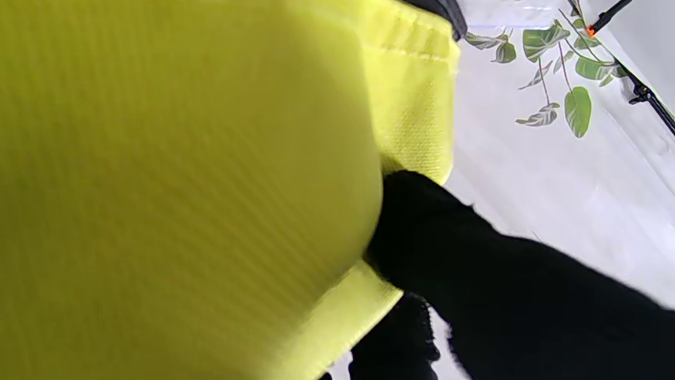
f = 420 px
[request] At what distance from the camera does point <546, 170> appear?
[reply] 776 mm.
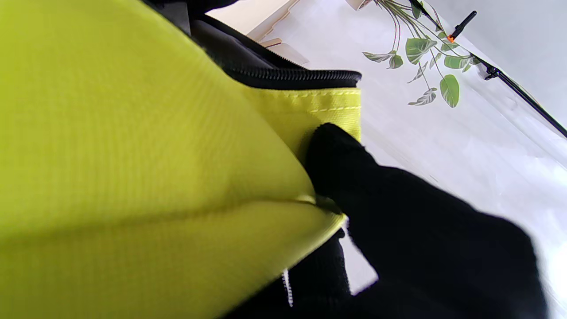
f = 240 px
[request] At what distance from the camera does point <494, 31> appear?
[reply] 726 mm.
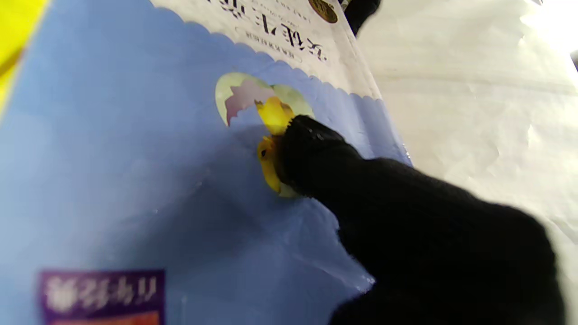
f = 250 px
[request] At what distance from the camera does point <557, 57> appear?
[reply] 672 mm.
